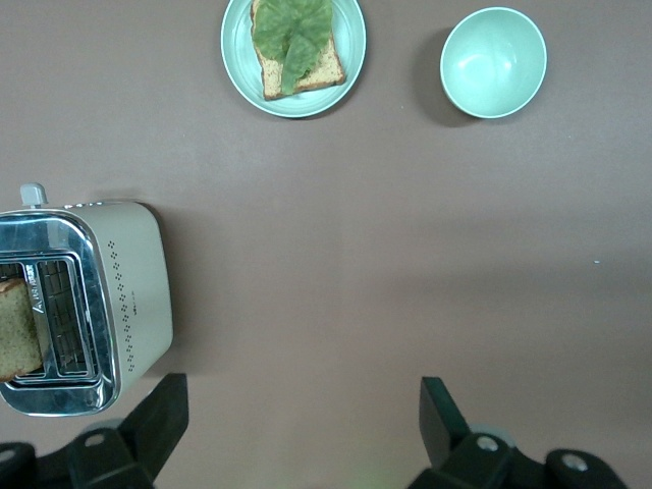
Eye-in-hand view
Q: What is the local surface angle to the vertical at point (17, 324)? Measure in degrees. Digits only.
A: 21
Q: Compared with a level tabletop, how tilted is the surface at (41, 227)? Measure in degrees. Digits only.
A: 2
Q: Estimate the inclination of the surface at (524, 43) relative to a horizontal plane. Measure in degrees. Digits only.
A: 55
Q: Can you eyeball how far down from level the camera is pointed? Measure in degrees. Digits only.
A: 80
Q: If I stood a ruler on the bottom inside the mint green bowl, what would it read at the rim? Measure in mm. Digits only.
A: 40
